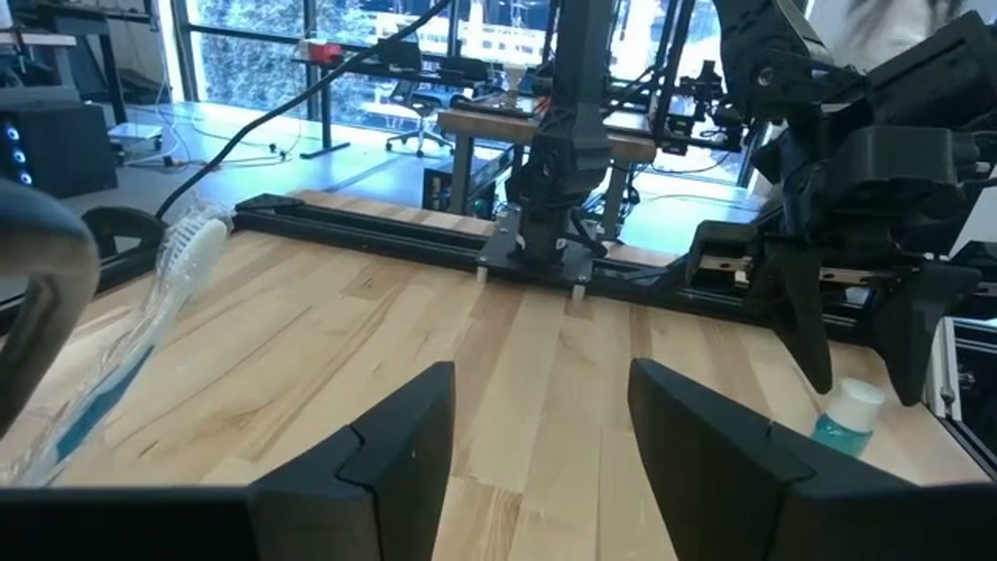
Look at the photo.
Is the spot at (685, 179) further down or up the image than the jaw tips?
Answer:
up
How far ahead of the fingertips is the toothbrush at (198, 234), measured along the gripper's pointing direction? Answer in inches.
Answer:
3.6
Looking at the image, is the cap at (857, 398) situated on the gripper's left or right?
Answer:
right
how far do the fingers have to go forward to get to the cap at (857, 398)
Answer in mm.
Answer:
136
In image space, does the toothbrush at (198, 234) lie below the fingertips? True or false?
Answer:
false
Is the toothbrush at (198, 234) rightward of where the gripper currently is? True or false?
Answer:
false
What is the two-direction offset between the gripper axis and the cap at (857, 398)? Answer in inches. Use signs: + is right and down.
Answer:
7.1, 3.7
